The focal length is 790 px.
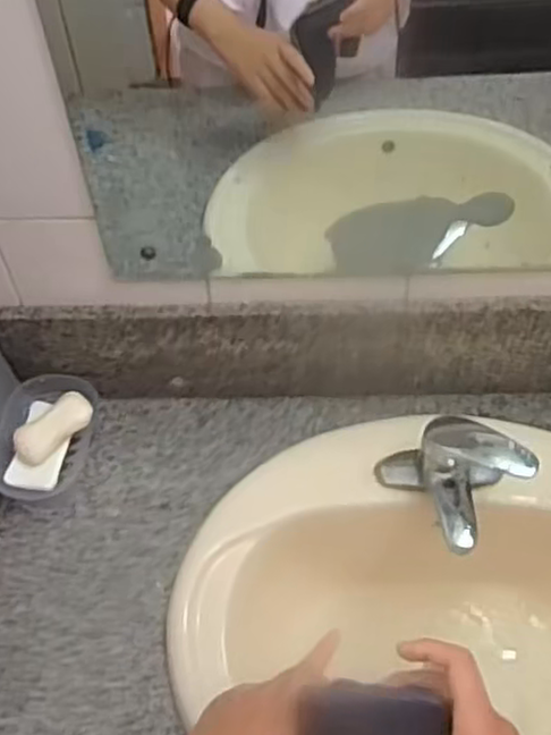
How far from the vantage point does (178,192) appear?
1125 millimetres

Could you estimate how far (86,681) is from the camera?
2.377ft

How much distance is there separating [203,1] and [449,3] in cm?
68.8

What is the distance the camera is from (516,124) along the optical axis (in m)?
1.17

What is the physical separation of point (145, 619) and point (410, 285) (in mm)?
414

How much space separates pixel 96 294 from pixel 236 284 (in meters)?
0.14

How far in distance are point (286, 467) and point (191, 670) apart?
22.7cm

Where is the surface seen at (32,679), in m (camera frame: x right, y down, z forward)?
(-0.224, 0.285, 0.725)

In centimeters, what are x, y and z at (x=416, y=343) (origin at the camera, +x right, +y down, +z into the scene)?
(14.7, -2.7, 83.2)

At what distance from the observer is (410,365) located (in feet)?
2.83

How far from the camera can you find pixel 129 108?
127.2 cm

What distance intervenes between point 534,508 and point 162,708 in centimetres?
40.4

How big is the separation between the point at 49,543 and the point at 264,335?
0.31 m

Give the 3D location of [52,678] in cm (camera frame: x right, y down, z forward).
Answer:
(-20.5, 28.4, 72.5)

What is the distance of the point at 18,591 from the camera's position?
0.78 m

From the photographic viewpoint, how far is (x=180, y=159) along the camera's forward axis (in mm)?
1149

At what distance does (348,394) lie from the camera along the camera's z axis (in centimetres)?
90.1

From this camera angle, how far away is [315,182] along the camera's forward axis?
3.748 feet
